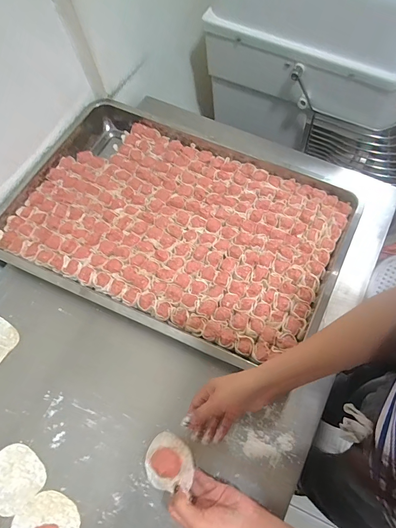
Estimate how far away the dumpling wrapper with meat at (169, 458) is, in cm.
42.8
